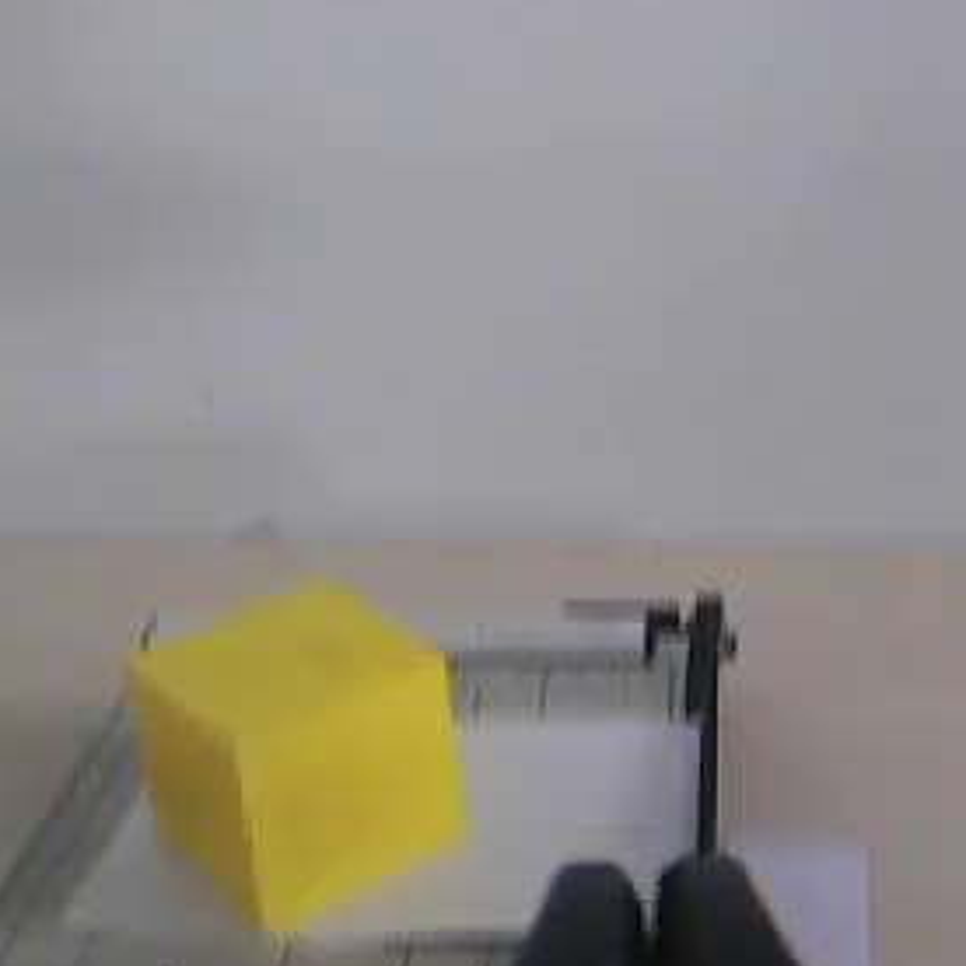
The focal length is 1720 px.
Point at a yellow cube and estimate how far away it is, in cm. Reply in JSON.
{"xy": [299, 754], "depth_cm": 42.0}
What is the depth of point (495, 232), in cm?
66.5
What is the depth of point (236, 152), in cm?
65.8
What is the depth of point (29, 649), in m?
0.653
